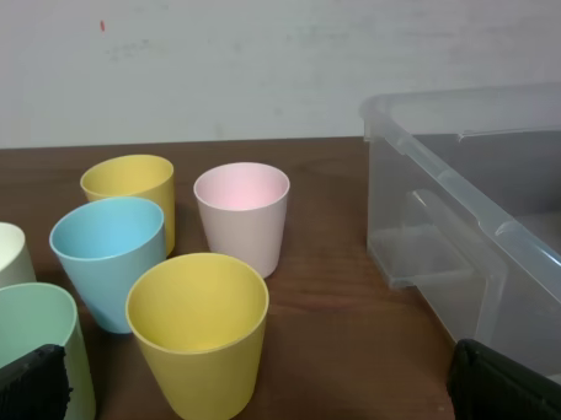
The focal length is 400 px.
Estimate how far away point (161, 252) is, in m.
0.289
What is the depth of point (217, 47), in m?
0.519
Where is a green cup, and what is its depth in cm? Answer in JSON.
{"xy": [21, 318], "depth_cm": 23.3}
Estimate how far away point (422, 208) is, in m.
0.265
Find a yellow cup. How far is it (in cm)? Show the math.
Pixel: (199, 299)
Edge pixels: (173, 258), (246, 404)
Size in pixels = sqrt((246 - 173)**2 + (404 - 258)**2) = 163 px
Real size ~ 9.9 cm
Depth = focal length * real size / size in pixels = 400 * 9.9 / 163 = 24.3 cm
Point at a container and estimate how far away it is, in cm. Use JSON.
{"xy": [513, 235], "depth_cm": 17.6}
